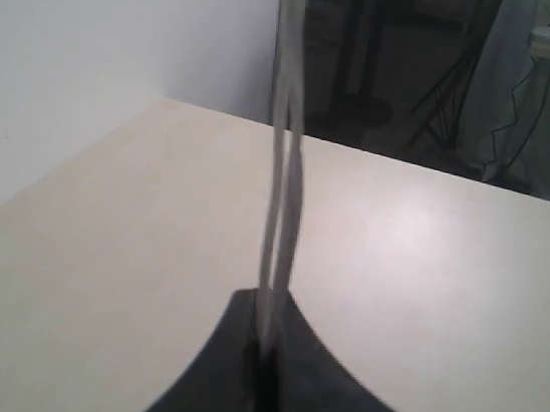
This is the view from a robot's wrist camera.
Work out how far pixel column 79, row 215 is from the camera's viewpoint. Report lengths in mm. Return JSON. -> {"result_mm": 609}
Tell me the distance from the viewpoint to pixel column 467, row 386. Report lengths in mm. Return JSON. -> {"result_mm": 464}
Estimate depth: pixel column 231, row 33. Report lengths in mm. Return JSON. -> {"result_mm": 1063}
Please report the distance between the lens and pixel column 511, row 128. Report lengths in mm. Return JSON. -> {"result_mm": 1541}
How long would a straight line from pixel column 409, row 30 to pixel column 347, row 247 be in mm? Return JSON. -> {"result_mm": 3028}
